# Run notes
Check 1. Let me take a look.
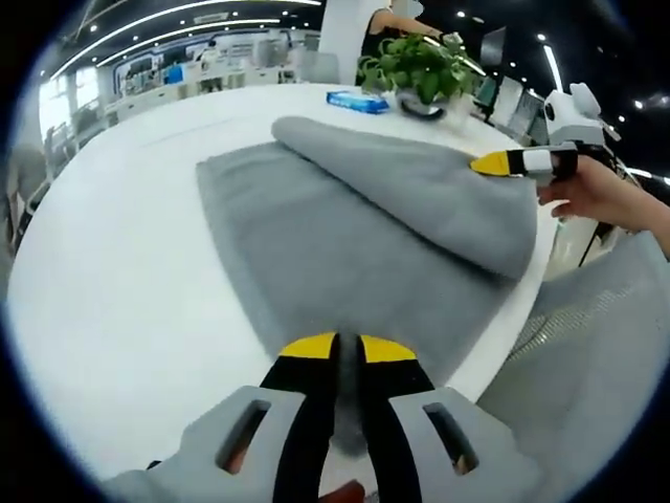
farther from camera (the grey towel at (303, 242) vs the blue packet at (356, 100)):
blue packet
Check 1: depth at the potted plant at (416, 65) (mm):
464
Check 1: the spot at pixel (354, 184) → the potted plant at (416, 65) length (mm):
560
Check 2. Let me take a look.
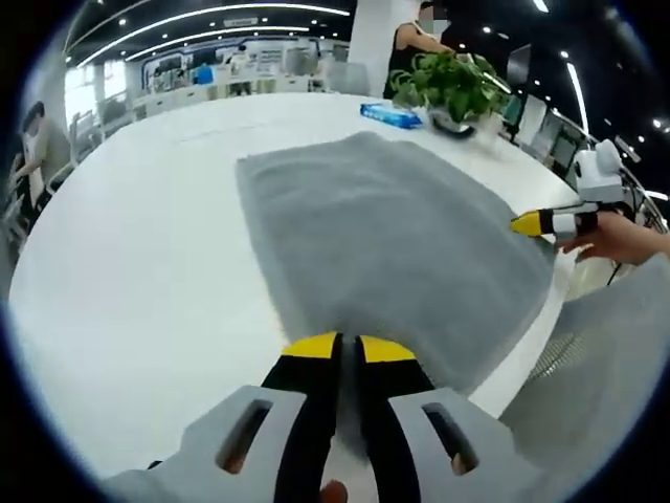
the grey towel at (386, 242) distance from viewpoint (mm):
178
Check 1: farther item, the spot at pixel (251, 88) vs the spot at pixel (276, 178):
spot at pixel (251, 88)
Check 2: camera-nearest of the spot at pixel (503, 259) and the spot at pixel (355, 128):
spot at pixel (503, 259)
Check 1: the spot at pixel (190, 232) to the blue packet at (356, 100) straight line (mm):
554
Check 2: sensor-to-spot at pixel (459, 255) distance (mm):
179
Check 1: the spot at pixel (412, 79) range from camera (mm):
483
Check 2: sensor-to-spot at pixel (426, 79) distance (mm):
501
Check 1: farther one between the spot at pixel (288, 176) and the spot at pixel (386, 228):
spot at pixel (288, 176)
